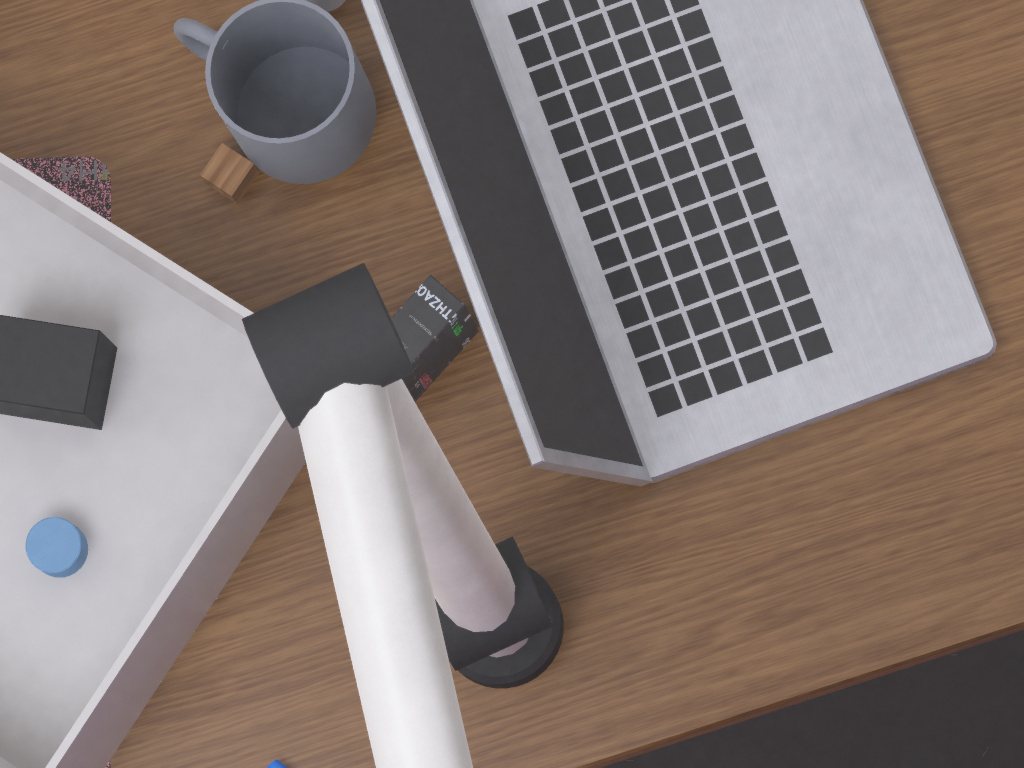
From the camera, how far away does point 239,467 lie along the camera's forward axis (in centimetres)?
247.8

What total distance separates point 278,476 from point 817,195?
362mm

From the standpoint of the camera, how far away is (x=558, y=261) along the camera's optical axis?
8.031ft

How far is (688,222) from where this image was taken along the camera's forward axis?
247.2cm

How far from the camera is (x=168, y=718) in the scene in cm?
246.0

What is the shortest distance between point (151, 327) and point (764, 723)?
0.998m

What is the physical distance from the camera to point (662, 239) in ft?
8.108

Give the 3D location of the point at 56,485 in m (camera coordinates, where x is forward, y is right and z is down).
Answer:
(2.486, -0.274, 0.061)

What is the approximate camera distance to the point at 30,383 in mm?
2438

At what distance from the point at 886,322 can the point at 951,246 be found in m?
0.060

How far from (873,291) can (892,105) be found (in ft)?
0.374

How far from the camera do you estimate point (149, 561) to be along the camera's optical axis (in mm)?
2473

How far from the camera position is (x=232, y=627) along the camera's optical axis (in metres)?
2.466

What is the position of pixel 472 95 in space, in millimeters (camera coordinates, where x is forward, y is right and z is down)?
(2417, -23, -169)
